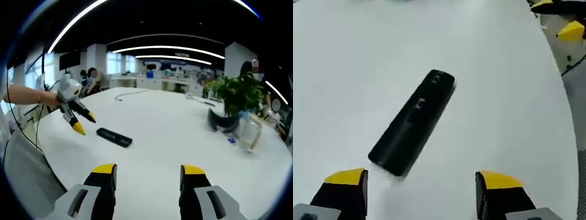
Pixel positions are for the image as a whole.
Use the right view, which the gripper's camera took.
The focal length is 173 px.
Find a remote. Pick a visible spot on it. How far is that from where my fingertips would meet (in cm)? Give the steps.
Where the fingertips would meet: at (421, 152), depth ≈ 12.4 cm
Remote: at (413, 121), depth ≈ 18.6 cm
Forward = object depth − fingertip depth = 18.6 − 12.4 = 6.2 cm
Right of the fingertips ≈ -1.0 cm
Down from the fingertips ≈ -1.1 cm
Straight-line distance = √(forward² + right² + down²) = √(6.2² + (-1.0)² + (-1.1)²) = 6.4 cm
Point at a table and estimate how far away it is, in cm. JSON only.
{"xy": [301, 88], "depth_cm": 22.0}
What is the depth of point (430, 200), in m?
0.139
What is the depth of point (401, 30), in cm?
34.8
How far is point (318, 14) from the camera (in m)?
0.414
